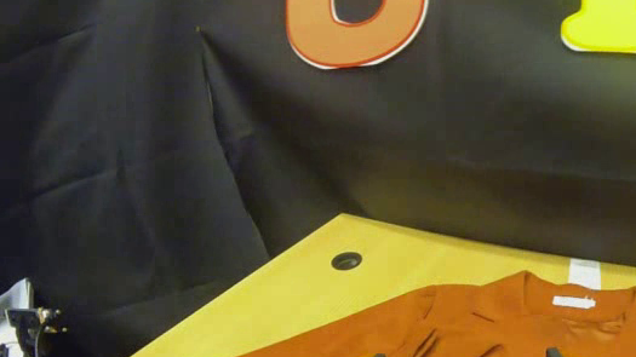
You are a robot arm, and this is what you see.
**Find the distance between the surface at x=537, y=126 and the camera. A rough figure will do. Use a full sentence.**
Judging by eye, the surface at x=537, y=126 is 416 mm from the camera.

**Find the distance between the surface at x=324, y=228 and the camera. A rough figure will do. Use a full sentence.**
Judging by eye, the surface at x=324, y=228 is 812 mm from the camera.

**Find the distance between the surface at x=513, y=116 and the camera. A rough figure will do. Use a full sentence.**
Judging by eye, the surface at x=513, y=116 is 434 mm from the camera.

